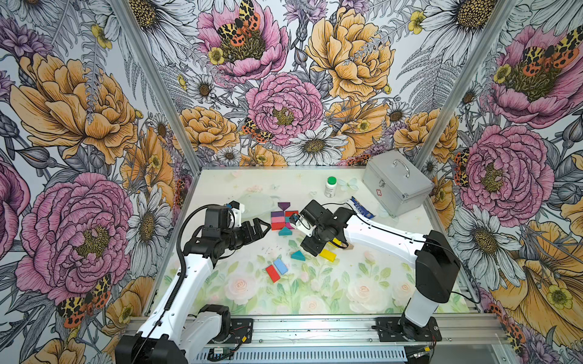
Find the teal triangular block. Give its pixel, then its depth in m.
(298, 255), 0.911 m
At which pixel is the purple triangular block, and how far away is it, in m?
(283, 205), 1.071 m
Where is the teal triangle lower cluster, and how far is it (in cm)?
(284, 231), 97.5 cm
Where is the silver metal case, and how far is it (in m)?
(386, 176), 0.993 m
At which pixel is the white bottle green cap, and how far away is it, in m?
(329, 190), 1.077 m
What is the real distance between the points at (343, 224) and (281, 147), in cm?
69.9
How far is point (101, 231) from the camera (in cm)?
66.4
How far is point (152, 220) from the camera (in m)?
0.900
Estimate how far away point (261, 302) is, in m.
0.815
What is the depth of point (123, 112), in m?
0.748
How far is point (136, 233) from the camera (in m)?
0.810
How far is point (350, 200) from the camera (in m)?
1.066
